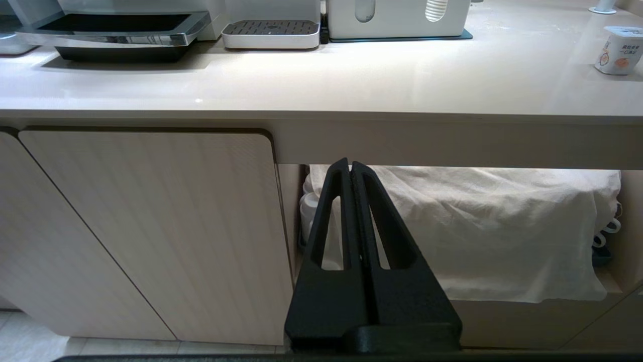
Estimate the true distance between the surface at column 135, row 88 and the surface at column 157, row 151. [inches] A rough figure will do.
=> The surface at column 157, row 151 lies at a distance from the surface at column 135, row 88 of about 4 inches.
How far does the surface at column 495, row 148 lie from the point of view of this shot, in inches? A rough figure will do.
=> The surface at column 495, row 148 appears at a camera distance of 20 inches.
Work out which of the surface at column 544, row 281 and the surface at column 188, row 136 is closer to the camera.
=> Between the surface at column 188, row 136 and the surface at column 544, row 281, the nearer to the camera turns out to be the surface at column 188, row 136.
I'd like the distance from the camera to the surface at column 605, row 104. [inches] A rough figure will do.
=> In this image, the depth of the surface at column 605, row 104 is roughly 19 inches.
What's the distance from my viewpoint to the surface at column 157, row 151, in inches? A rough figure will do.
=> In camera coordinates, the surface at column 157, row 151 has a depth of 20 inches.
